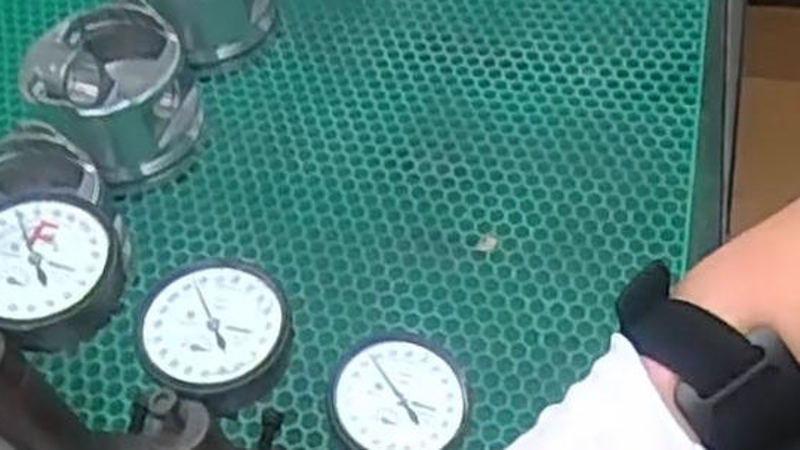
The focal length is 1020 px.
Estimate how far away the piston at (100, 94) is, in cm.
68.7
